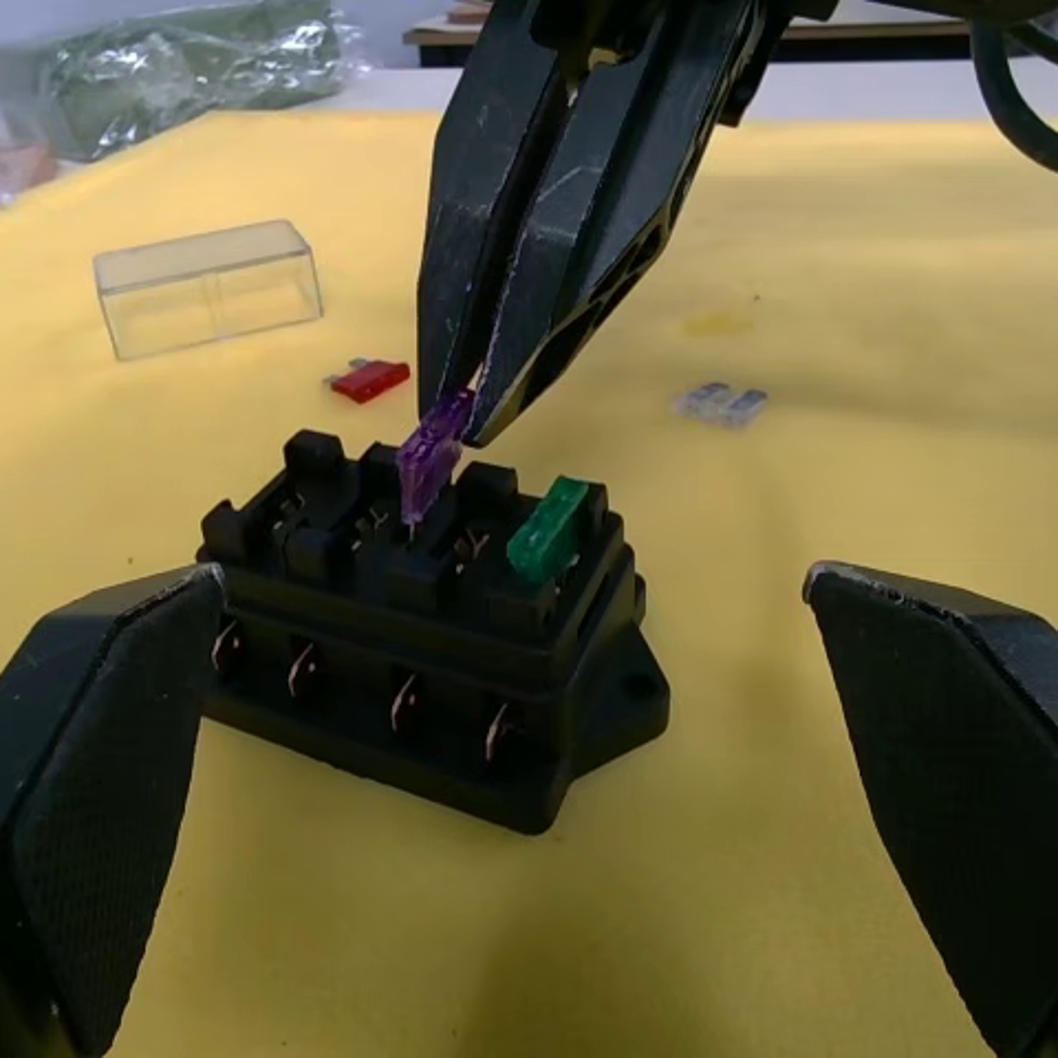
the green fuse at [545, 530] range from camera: 12.4 cm
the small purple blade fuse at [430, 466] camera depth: 13.3 cm
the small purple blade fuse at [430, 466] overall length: 2.1 cm
